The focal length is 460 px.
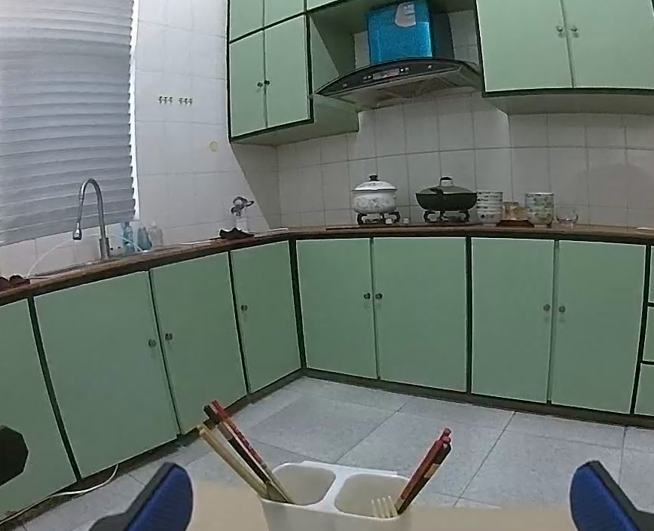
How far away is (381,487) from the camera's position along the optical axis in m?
0.426

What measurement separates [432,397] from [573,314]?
778 millimetres

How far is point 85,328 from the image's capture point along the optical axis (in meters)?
1.483

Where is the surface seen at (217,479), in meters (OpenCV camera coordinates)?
(-0.415, 0.752, 1.511)

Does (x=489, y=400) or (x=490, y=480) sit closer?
(x=490, y=480)

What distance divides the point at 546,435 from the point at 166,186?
2209 millimetres

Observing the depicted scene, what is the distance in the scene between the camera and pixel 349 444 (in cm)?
170.7

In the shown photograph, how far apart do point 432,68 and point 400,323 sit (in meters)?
1.184

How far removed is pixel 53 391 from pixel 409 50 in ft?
7.039

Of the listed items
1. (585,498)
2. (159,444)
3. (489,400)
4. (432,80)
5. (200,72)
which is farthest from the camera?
(200,72)

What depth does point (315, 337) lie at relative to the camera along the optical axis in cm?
242.1

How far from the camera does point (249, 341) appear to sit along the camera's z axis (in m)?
2.161

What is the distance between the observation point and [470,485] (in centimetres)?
132.5

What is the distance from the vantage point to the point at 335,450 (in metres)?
1.674

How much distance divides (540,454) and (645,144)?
1.521 metres

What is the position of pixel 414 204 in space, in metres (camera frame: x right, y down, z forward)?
(0.481, -0.350, 2.566)

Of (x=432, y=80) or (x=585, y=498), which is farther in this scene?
(x=432, y=80)

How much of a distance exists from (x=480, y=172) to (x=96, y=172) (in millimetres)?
1941

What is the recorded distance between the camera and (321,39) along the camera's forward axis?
2387 millimetres

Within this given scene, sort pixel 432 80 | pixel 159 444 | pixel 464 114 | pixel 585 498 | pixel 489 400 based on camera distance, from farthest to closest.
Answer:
pixel 464 114 > pixel 432 80 > pixel 489 400 > pixel 159 444 > pixel 585 498

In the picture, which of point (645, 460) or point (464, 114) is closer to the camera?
point (645, 460)

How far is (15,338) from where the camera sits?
1279 millimetres

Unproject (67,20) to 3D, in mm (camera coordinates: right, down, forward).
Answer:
(-1330, -1283, 1830)
